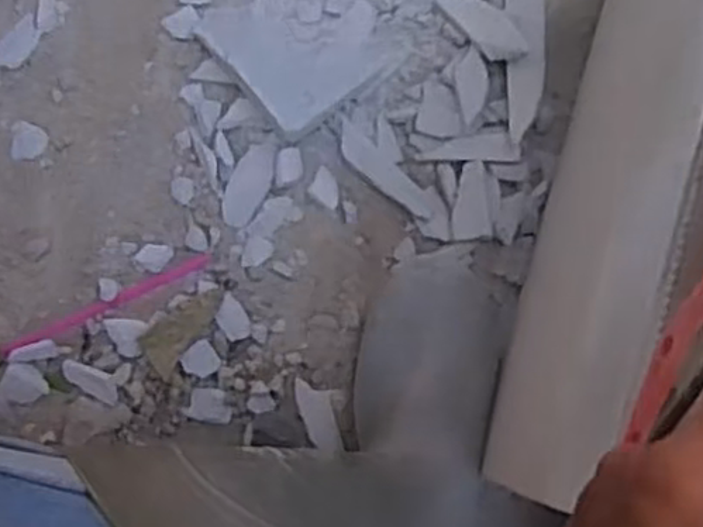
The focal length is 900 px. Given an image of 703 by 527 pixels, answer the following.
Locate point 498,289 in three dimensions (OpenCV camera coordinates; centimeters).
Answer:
(10.1, 2.1, 67.7)

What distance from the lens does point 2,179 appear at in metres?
0.695

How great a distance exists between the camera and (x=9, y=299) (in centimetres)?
68.4

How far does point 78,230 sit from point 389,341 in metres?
0.254

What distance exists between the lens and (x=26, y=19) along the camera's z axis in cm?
70.6

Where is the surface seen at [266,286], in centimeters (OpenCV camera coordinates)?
(-6.6, 1.8, 67.8)

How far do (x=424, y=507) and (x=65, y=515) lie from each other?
0.269 m

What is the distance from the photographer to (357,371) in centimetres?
67.6

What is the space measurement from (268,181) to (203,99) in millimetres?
81

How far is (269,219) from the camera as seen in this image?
0.679 m

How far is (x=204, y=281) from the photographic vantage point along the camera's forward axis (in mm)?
672

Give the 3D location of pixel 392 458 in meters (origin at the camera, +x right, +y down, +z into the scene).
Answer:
(0.023, 0.124, 0.572)

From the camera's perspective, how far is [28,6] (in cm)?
70.7

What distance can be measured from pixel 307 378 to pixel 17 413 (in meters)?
0.229

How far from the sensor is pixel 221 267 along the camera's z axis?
2.206 ft

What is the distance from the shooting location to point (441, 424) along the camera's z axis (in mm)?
610
